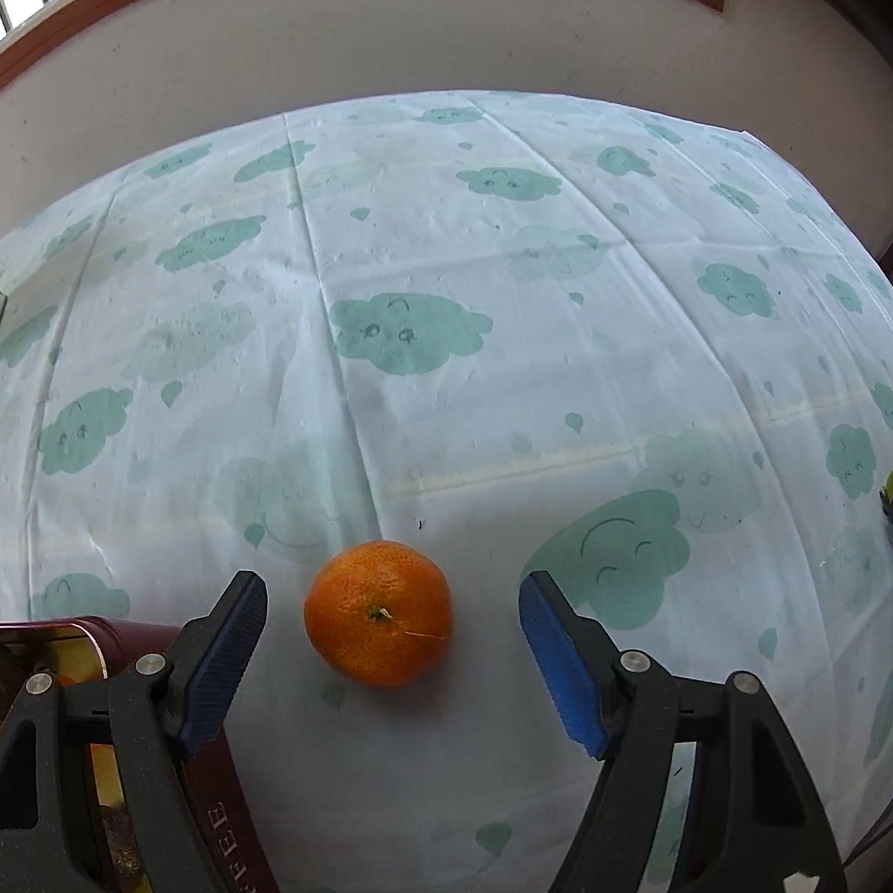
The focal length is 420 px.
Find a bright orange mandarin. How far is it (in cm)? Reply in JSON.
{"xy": [380, 622], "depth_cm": 9.7}
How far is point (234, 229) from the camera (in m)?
0.211
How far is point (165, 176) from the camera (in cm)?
26.4
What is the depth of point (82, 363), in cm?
18.2
